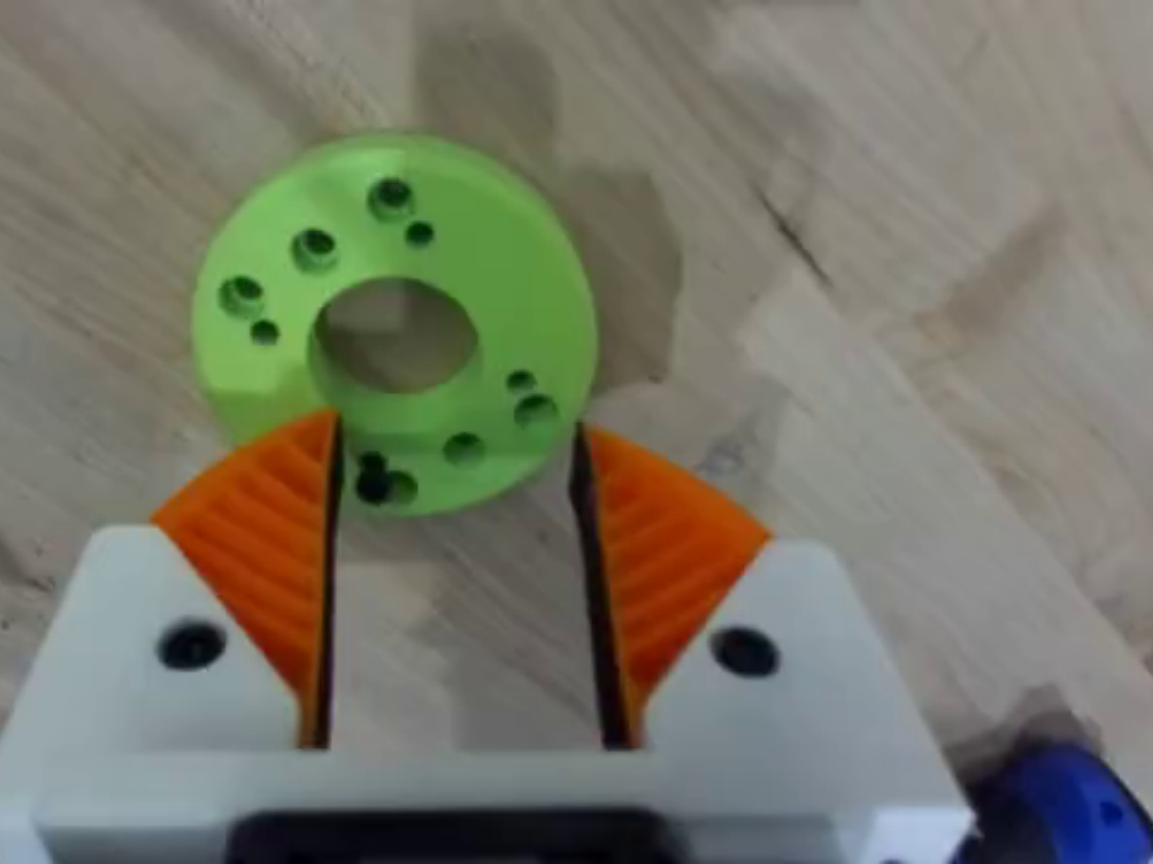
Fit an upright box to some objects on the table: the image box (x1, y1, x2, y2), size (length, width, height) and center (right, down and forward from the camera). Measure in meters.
- green round plastic disc: [192, 134, 596, 514], [0.084, 0.080, 0.020], [-0.038, -0.025, 0.192] m

